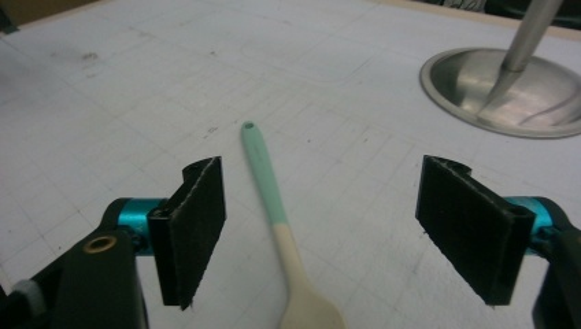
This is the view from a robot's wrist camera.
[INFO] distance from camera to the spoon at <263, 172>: 218 mm
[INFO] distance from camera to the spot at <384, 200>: 195 mm
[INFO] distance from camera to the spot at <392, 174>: 210 mm
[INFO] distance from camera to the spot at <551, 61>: 303 mm
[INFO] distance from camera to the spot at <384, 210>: 190 mm
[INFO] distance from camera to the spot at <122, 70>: 338 mm
